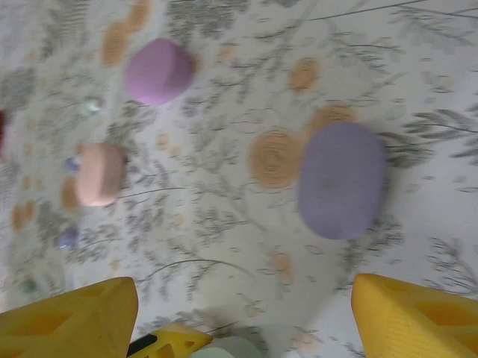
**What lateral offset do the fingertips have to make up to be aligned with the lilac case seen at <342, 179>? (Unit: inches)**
1.9 inches right

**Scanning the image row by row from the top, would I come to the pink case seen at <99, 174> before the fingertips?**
yes

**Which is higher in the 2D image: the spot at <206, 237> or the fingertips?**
the spot at <206, 237>

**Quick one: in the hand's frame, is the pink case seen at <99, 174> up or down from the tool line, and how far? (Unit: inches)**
1.3 inches down

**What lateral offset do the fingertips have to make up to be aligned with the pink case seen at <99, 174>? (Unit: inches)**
4.9 inches left

